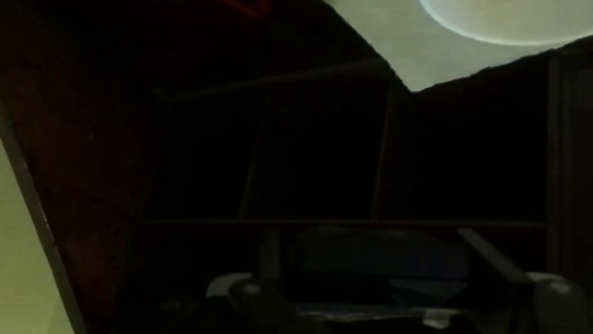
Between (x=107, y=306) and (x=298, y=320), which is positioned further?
(x=107, y=306)

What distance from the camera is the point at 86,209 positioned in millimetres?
430

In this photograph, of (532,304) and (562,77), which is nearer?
(532,304)

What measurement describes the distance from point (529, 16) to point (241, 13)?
0.726 ft

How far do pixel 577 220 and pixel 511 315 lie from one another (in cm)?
22.6

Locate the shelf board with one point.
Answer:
[343, 223]

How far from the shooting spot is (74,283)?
415 millimetres

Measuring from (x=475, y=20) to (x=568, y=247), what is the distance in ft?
0.566

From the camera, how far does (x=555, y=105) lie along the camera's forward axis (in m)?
0.355

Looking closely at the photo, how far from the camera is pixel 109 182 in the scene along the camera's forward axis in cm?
45.4

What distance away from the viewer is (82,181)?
42.9 centimetres

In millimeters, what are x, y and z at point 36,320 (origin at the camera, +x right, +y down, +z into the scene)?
(-418, 247, 801)

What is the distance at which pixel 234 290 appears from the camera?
122mm

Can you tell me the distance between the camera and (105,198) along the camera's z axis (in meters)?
0.449

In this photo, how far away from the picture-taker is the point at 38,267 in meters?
0.803

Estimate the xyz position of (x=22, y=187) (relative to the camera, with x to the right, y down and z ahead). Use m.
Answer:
(-0.214, 0.016, 0.393)

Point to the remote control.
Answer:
(378, 265)

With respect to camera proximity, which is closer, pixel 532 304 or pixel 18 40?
pixel 532 304

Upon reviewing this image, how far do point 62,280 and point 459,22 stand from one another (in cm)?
36.3
